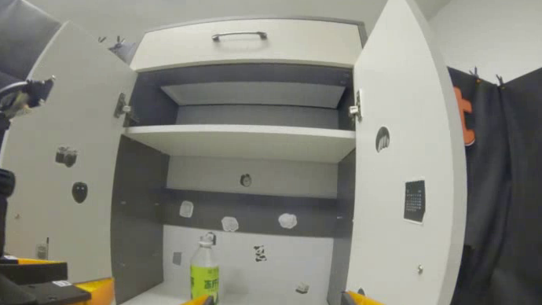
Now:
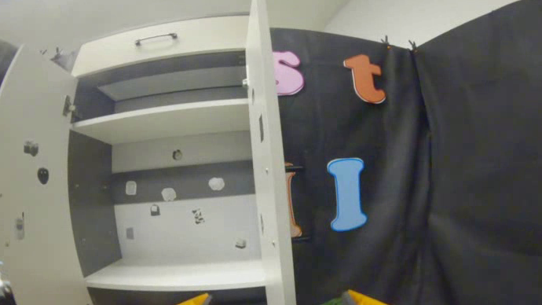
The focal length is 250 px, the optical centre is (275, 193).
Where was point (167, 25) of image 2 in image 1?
[254, 22]
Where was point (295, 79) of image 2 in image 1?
hidden
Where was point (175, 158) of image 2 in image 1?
[243, 183]
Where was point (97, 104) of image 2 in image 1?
[157, 107]
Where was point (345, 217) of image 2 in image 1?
hidden
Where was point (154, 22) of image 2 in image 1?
[237, 16]
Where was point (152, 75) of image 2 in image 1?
[231, 81]
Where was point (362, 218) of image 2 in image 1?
hidden
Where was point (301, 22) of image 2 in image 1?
hidden
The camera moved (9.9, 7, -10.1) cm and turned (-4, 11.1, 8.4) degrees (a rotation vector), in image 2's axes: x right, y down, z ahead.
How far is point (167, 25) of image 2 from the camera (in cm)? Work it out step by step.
Match in image 1: (254, 22)
Lens distortion: too large to triangulate
Depth by eye ≈ 47.7 cm
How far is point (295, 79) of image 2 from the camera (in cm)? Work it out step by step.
Match in image 1: hidden, so can't triangulate
Depth by eye ≈ 86.5 cm
